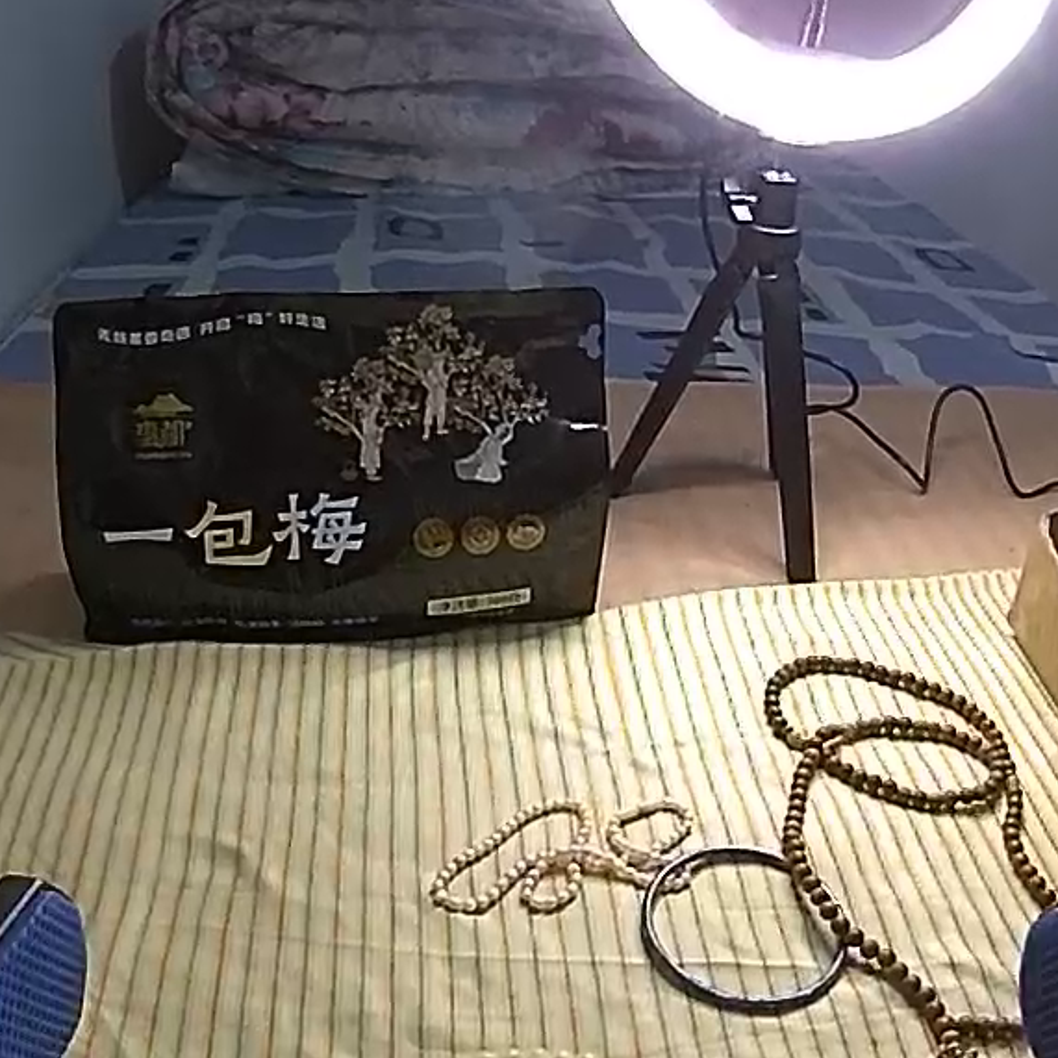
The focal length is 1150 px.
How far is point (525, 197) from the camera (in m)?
1.243
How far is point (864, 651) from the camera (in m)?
0.508
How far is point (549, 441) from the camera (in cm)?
48.4
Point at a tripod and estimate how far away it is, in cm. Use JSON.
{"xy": [769, 243], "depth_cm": 53.0}
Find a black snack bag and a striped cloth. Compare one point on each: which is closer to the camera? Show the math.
Black snack bag: at (330, 469), depth ≈ 47.4 cm
Striped cloth: at (206, 812), depth ≈ 39.7 cm
Comparison: 39.7 < 47.4
Closer: striped cloth
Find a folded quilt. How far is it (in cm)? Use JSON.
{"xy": [391, 52], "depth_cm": 117.2}
